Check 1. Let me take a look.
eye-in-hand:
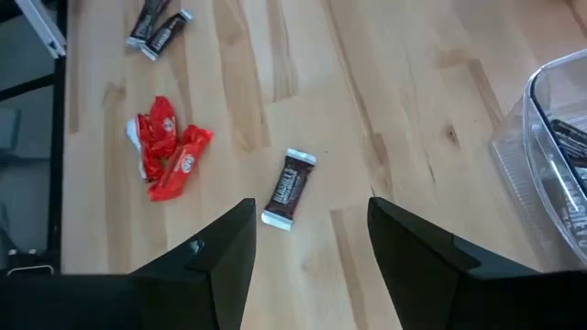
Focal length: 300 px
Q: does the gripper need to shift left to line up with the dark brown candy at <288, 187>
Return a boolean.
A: true
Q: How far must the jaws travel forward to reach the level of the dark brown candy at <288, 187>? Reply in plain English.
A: Around 6.6 inches to go.
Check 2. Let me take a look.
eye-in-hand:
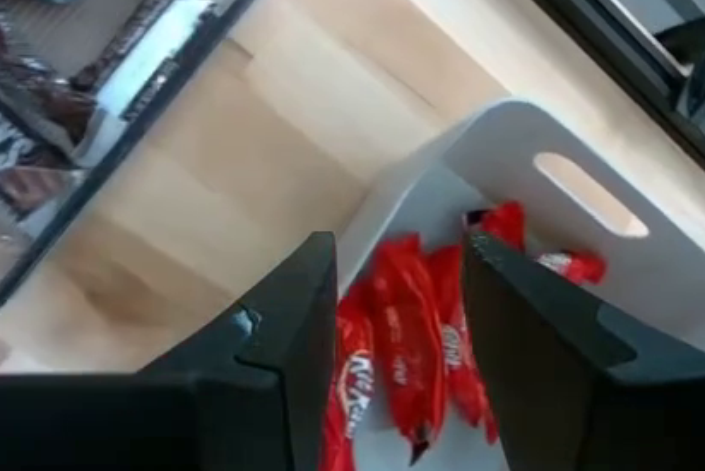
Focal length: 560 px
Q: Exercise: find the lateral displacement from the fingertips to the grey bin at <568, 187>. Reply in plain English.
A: 3.1 inches right to line up with the grey bin at <568, 187>.
